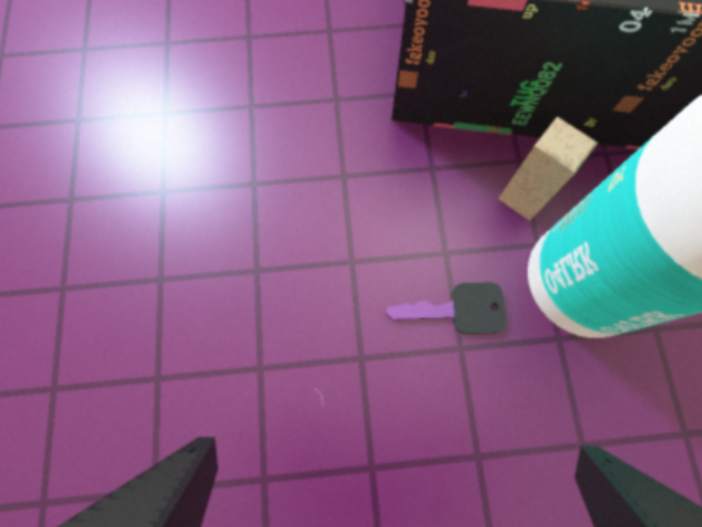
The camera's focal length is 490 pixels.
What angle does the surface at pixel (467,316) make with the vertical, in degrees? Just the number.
90
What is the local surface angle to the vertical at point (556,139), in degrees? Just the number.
90
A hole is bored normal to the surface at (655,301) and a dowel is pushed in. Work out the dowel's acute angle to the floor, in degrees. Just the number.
0
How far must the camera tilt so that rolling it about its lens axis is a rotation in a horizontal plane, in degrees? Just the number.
16
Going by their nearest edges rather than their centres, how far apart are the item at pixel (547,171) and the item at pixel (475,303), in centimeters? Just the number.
3.7
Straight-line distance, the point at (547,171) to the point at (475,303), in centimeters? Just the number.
6.5
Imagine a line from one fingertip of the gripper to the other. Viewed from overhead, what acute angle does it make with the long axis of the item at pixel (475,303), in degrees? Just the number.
3
